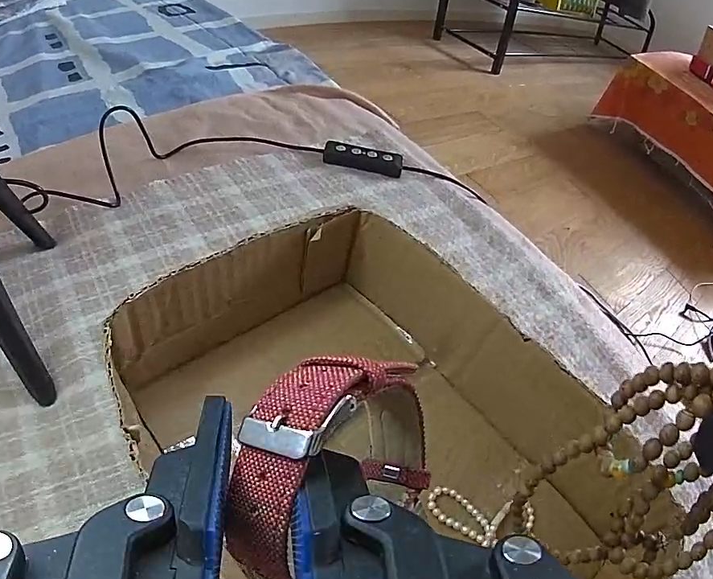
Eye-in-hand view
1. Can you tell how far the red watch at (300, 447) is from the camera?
9.1 centimetres
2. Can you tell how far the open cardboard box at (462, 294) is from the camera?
26.1 centimetres
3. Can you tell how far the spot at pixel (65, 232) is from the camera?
31.5 centimetres
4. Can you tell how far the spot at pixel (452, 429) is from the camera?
26.3 centimetres
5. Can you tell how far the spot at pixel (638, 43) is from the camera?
241.8 centimetres
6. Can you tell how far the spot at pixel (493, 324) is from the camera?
25.3 centimetres
